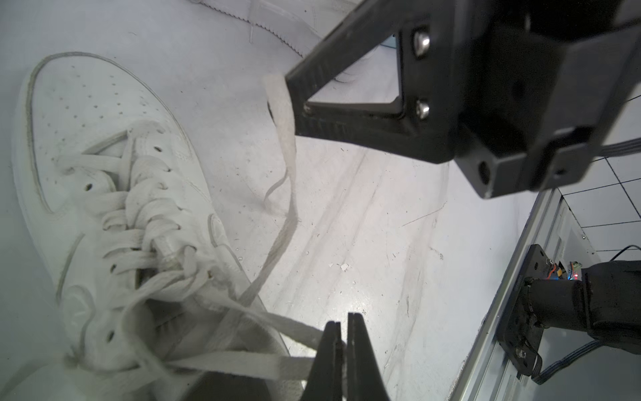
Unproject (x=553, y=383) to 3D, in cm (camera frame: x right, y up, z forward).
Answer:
(33.4, -25.8, 33.7)

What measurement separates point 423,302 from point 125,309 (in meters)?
0.272

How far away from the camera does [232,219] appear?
0.641 ft

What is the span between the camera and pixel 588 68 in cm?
4.9

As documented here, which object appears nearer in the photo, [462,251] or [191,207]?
[191,207]

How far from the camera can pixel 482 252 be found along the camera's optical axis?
339 millimetres

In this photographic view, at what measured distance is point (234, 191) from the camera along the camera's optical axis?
0.202 meters

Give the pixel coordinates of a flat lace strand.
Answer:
(249, 365)

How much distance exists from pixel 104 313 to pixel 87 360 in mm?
16

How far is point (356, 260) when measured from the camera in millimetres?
241

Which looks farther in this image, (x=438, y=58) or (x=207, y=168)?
(x=207, y=168)

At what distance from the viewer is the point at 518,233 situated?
395 millimetres

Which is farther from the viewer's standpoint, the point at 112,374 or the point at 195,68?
the point at 195,68

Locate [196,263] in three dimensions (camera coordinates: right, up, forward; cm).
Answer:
(-6.0, -2.6, 9.9)

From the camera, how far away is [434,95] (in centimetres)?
8.1

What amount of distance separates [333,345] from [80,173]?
0.477 ft

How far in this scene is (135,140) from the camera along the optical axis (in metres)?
0.120

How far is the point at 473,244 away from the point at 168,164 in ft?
1.231
